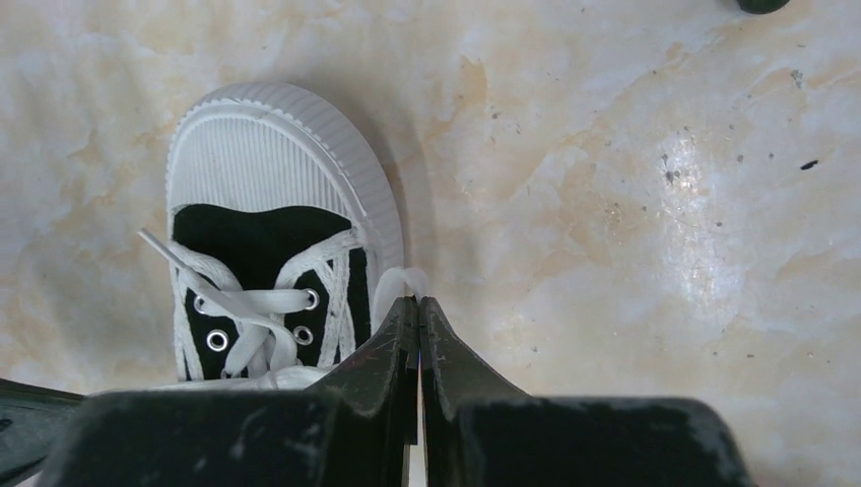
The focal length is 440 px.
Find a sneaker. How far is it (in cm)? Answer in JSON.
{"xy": [282, 249], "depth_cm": 16.8}
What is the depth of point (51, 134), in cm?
24.5
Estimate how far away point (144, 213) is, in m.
0.24
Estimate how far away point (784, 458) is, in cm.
18.2
